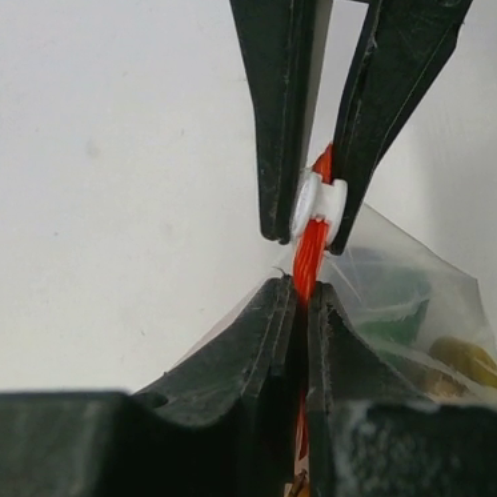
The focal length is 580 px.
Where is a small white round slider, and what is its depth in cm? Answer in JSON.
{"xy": [321, 199], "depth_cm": 14.4}
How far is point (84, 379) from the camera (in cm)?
40.5
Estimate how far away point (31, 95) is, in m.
0.506
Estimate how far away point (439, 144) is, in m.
0.397
